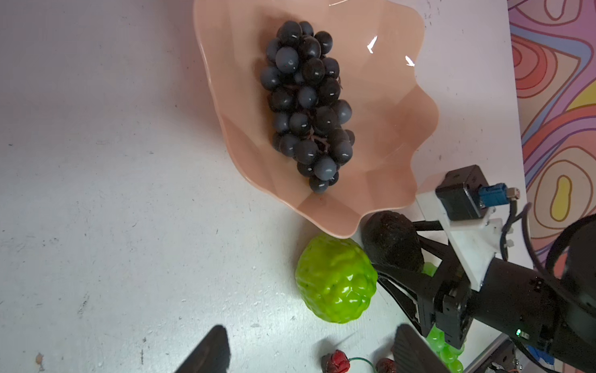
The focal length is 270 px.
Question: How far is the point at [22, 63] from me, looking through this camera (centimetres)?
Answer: 18.0 centimetres

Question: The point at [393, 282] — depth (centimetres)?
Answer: 27.7 centimetres

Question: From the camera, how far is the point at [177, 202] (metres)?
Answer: 0.221 metres

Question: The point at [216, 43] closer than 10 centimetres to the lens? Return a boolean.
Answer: false

